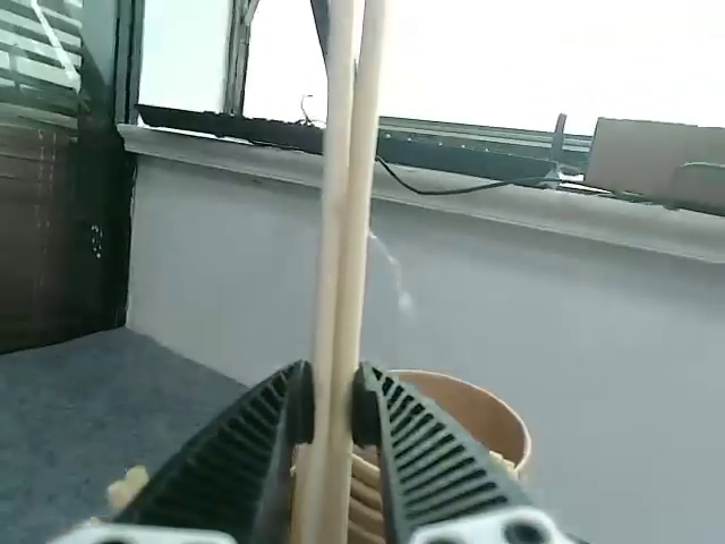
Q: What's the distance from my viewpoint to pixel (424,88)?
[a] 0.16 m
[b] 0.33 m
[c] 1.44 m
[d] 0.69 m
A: d
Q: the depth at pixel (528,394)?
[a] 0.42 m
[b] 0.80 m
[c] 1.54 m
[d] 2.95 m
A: a
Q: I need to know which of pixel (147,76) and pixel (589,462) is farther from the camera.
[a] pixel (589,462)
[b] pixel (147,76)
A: b
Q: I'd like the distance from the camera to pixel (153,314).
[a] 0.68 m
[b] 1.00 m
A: a
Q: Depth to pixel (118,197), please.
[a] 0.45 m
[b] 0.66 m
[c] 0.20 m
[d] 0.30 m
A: b
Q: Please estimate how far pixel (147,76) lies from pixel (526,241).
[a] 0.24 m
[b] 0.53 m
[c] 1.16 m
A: b
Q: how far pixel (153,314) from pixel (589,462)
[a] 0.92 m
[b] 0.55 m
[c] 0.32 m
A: b
